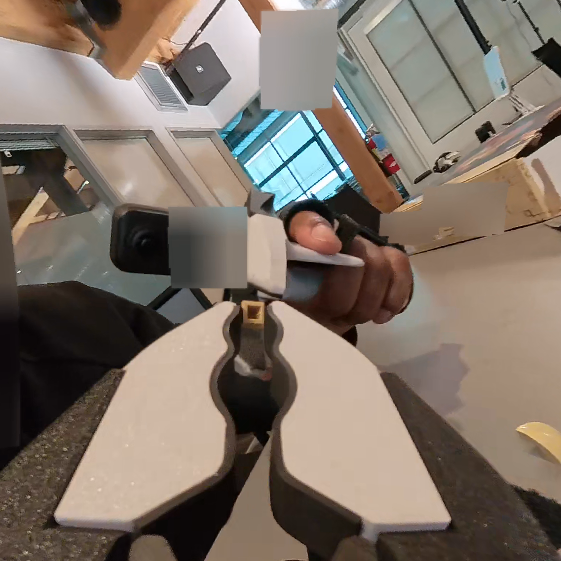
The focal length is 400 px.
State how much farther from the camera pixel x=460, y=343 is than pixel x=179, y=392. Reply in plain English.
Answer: The distance from the camera to pixel x=460, y=343 minus the distance to pixel x=179, y=392 comes out to 238mm.
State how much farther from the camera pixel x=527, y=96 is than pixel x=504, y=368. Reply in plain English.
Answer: The distance from the camera to pixel x=527, y=96 minus the distance to pixel x=504, y=368 comes out to 4725mm.
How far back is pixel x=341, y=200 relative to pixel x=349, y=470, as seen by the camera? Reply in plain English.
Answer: Along the optical axis, pixel x=341, y=200 is offset behind pixel x=349, y=470 by 2586mm.
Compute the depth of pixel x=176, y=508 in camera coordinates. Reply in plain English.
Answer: Pixel x=176, y=508 sits 59mm from the camera.
